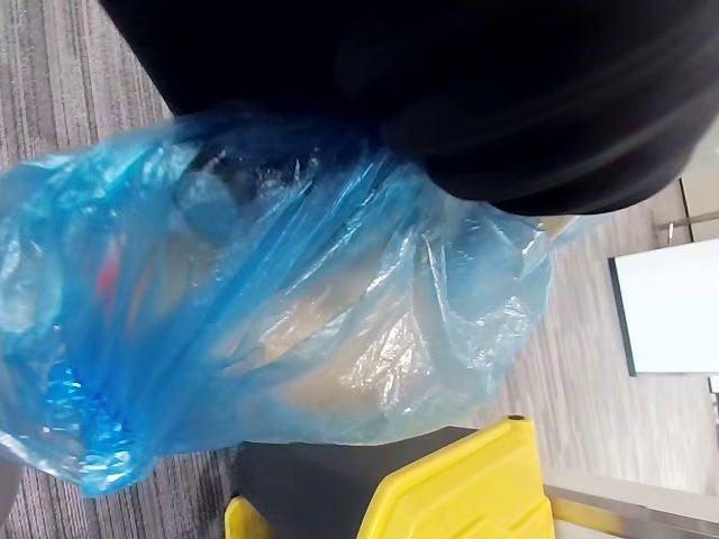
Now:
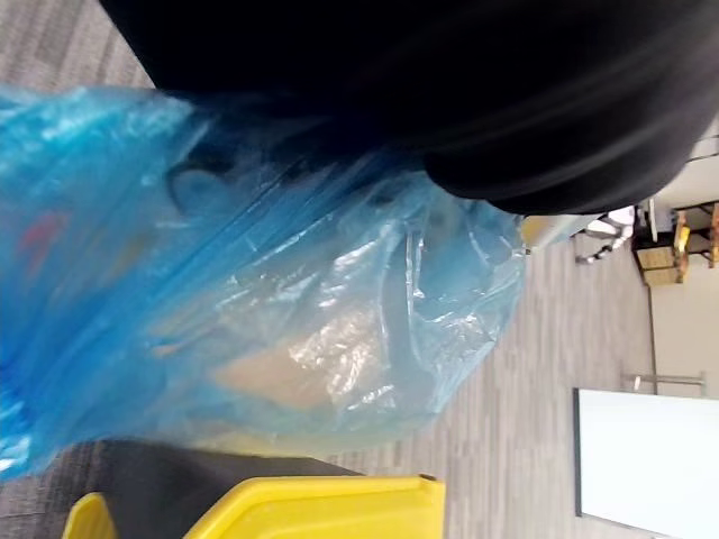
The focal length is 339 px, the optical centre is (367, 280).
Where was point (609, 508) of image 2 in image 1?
[660, 359]
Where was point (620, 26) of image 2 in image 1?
on the gripper
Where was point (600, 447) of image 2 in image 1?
[643, 309]
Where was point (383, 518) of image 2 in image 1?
[490, 460]
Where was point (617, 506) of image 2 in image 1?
[668, 357]
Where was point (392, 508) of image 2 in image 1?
[494, 449]
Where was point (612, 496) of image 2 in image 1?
[662, 349]
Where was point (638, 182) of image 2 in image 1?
on the gripper
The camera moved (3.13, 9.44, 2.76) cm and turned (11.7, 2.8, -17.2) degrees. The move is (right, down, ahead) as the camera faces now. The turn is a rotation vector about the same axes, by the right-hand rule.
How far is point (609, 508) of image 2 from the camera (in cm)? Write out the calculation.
Same point in image 1: (660, 359)
Lens distortion: small
With the camera's turn undone = (660, 359) rotated by (-11.7, -2.8, 17.2) degrees = (611, 520)
Shift in y = 520 - 508 = 12 px
Pixels from centre = 520 - 280 = 240 px
Depth = (focal length * move down - pixels from centre * move ahead) / shift = (339 * 9.44 - 240 * 2.76) / 12 = (3200.16 - 662.4) / 12 = 2537.76 / 12 = 211.5 cm
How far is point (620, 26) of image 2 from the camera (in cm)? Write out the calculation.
Same point in image 1: it moves with the camera, so can't triangulate
Depth by eye ≈ 4.6 cm
